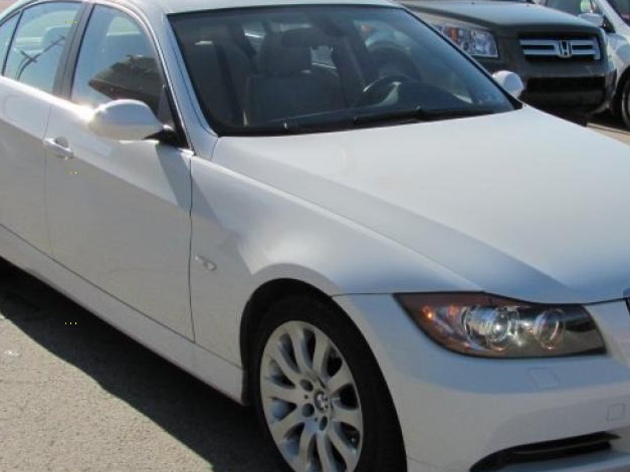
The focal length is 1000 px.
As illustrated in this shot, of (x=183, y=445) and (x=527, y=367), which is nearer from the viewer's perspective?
(x=527, y=367)

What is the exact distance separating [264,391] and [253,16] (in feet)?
5.62

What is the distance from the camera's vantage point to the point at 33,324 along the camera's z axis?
507 cm

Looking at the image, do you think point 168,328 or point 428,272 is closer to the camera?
point 428,272

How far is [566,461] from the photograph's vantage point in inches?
116

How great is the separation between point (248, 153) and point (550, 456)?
1504 millimetres

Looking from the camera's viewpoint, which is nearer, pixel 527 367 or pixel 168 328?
pixel 527 367

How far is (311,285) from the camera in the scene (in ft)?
10.4

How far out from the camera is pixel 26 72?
501 centimetres

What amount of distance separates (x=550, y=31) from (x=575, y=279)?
6.05 metres

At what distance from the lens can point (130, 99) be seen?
4.10 meters

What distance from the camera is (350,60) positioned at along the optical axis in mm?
4368

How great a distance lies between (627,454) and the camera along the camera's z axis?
2988 millimetres

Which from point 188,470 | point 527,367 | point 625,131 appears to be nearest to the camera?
point 527,367

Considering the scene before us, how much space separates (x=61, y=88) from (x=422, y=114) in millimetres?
1679

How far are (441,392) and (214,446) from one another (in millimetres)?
1289

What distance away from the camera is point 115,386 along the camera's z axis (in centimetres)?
437

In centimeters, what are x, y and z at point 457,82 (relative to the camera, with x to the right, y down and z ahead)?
(67, -72, 465)

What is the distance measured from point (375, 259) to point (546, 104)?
5814mm

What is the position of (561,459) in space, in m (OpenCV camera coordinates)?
(0.74, 0.67, 2.96)

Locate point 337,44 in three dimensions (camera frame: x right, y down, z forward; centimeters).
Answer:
(10, -85, 439)

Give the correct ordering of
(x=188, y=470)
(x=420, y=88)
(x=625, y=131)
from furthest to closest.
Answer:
(x=625, y=131)
(x=420, y=88)
(x=188, y=470)

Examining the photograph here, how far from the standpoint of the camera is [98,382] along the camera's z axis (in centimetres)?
441
